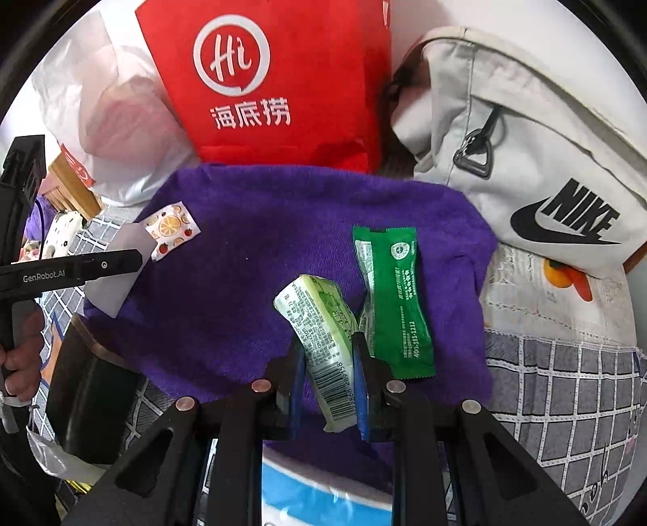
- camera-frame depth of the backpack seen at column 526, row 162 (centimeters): 12.9
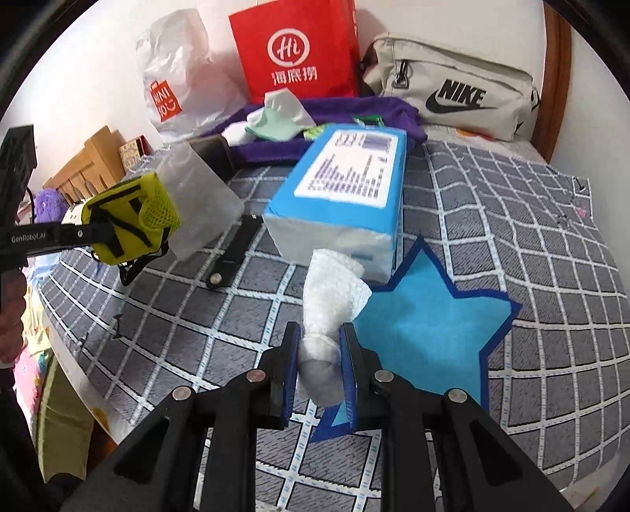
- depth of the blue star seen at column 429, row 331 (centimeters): 14.7
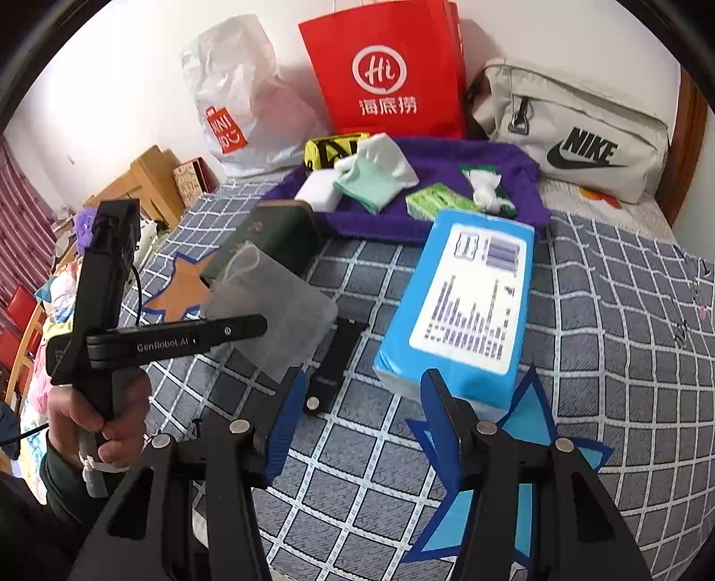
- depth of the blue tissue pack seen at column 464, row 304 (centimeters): 17.1
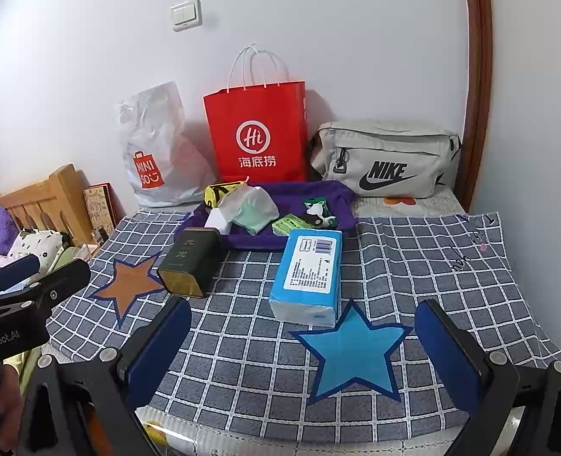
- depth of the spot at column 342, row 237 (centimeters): 46.6
